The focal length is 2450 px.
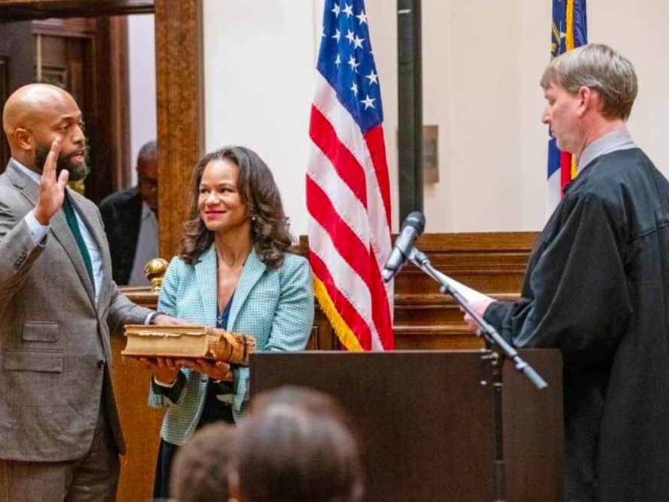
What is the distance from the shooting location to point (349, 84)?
8.82 m

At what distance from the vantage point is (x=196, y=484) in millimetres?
3421

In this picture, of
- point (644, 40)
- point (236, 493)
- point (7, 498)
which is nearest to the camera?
point (236, 493)

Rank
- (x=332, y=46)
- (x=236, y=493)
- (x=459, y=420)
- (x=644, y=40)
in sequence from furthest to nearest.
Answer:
(x=644, y=40) → (x=332, y=46) → (x=459, y=420) → (x=236, y=493)

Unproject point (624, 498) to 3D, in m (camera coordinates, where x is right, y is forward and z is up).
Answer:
(0.73, 6.19, -0.62)

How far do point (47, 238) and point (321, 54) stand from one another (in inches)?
89.0

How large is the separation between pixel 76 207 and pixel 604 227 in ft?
6.40

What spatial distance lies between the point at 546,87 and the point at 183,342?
125 centimetres

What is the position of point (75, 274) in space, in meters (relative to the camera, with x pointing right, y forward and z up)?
(-0.75, 7.12, -0.07)

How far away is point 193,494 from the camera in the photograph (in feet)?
11.2

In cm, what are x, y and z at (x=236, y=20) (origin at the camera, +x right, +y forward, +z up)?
(-40, 985, 93)

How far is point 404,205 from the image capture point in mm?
10261

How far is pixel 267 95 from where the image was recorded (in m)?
9.79

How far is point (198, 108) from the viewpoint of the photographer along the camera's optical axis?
9.80 meters

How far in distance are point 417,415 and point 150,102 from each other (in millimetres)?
9693

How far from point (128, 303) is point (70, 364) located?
27.3 inches

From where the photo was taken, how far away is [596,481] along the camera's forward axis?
625 centimetres

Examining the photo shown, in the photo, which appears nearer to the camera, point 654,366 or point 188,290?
point 654,366

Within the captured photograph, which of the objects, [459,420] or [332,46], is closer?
[459,420]

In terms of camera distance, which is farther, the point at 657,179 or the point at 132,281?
the point at 132,281

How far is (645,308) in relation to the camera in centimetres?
616

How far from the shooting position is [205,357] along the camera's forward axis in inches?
268

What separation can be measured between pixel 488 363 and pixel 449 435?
24cm
